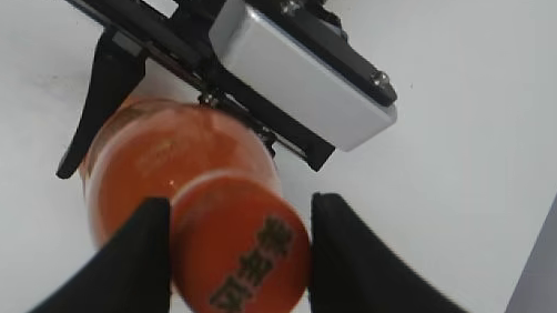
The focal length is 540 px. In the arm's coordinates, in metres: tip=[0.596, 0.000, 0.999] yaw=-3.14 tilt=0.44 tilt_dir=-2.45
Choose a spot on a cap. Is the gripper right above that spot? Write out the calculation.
Cap: pixel (244, 268)
Spot straight below the gripper: (242, 240)
Offset right in the picture ≈ -0.004 m
Offset up in the picture ≈ -0.001 m
Picture right, in the arm's axes = (cos(yaw), sin(yaw)) = (cos(-3.14), sin(-3.14)) = (-1.000, -0.002)
Picture up, in the arm's axes = (-sin(yaw), cos(yaw)) = (0.002, -1.000)
Move = offset right × picture right + offset up × picture up = -0.004 × (-1.000, -0.002) + (-0.001) × (0.002, -1.000) = (0.004, 0.001) m
New position = tip + move = (0.596, 0.000) + (0.004, 0.001) = (0.600, 0.001) m
Length of the move = √(0.004² + 0.001²) = 0.004 m
Lined up (within 0.02 m)? 0.004 < 0.02, so yes
